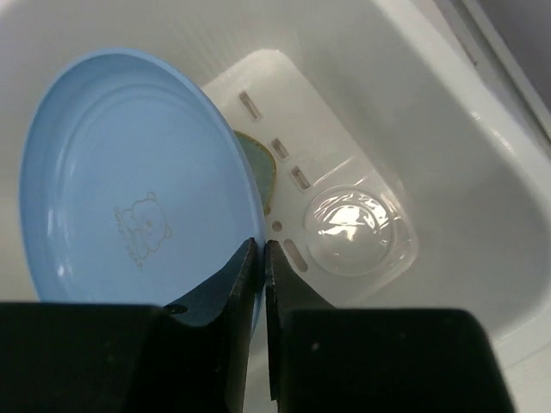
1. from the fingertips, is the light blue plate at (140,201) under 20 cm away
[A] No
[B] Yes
B
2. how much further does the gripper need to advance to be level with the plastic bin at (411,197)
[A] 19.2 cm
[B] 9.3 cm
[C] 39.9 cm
B
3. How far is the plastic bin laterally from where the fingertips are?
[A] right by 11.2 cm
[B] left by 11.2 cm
A
